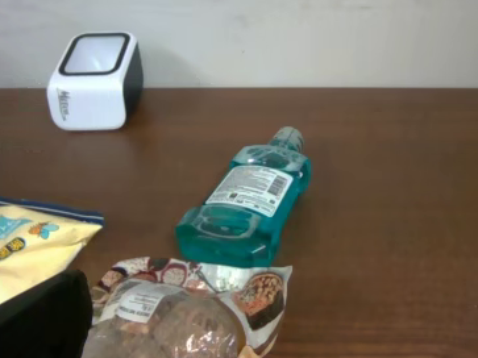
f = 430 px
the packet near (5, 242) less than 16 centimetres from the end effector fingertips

No

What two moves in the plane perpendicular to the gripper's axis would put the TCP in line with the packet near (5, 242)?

20.4 centimetres left; 12.1 centimetres down

